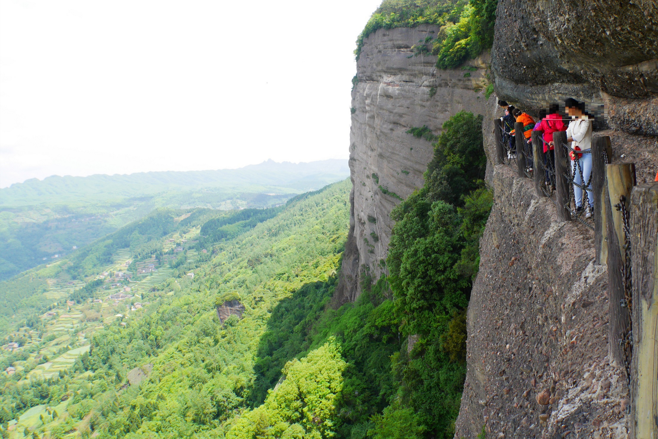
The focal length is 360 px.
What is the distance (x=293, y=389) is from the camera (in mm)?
22938

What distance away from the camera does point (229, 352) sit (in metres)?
51.9

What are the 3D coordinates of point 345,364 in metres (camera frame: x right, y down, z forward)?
(1.08, 9.57, 24.08)

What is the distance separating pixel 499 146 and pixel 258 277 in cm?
6936

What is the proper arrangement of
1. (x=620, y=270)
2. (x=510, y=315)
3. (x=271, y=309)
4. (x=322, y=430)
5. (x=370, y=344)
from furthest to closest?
(x=271, y=309) > (x=370, y=344) > (x=322, y=430) > (x=510, y=315) > (x=620, y=270)

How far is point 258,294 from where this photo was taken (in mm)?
61781

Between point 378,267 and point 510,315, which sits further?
point 378,267

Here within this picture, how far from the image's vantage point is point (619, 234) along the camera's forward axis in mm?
3314

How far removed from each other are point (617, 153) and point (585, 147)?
56 centimetres

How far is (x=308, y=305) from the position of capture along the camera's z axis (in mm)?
49375

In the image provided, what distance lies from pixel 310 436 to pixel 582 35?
2151cm

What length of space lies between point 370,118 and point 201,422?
35034 millimetres

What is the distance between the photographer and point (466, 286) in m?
13.2

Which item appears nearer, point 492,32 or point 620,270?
point 620,270

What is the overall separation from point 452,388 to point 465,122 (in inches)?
514

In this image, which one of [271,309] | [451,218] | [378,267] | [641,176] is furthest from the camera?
[271,309]

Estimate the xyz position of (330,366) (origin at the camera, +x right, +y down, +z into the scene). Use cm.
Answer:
(8, 978, 2416)

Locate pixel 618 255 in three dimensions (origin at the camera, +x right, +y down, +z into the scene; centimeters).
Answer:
(263, 33, 330)

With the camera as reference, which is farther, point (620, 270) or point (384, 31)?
point (384, 31)

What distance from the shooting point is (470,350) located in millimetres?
8500

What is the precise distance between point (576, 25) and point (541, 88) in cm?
309

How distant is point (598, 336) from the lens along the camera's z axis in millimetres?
3688

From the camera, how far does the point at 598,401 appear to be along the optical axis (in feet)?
11.1
